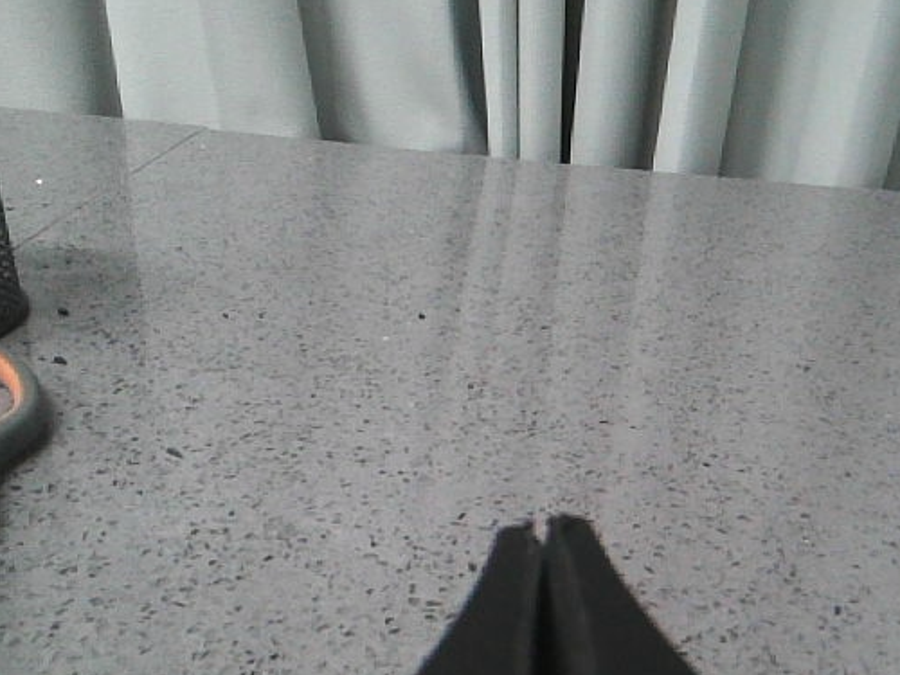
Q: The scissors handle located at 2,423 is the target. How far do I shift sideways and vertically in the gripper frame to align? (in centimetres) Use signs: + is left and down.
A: +15.3, +3.8
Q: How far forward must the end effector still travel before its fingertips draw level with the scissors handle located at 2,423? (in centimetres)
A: 13.2
